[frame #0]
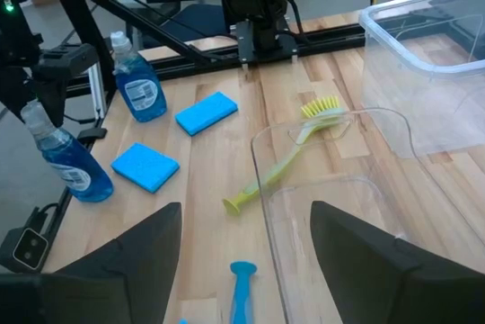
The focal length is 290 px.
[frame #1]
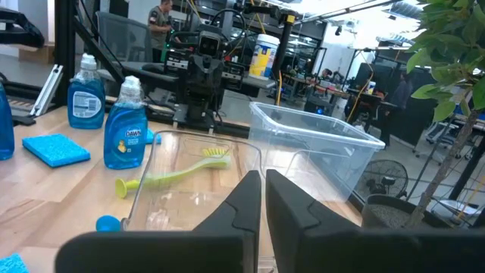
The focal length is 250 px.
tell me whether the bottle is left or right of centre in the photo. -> left
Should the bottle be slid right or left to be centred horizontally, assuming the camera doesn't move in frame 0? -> right
